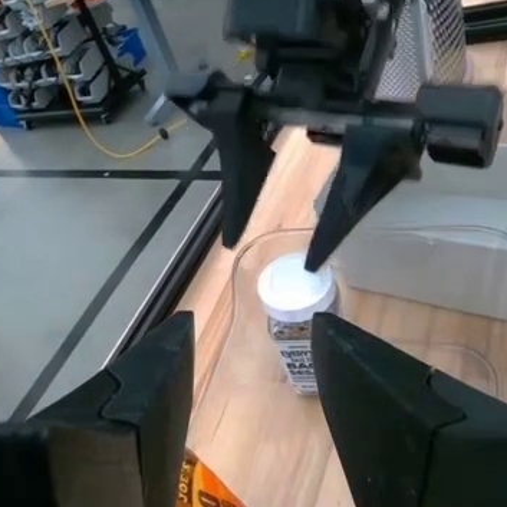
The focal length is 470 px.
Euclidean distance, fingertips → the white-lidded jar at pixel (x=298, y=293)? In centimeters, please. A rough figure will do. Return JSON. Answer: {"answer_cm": 17}
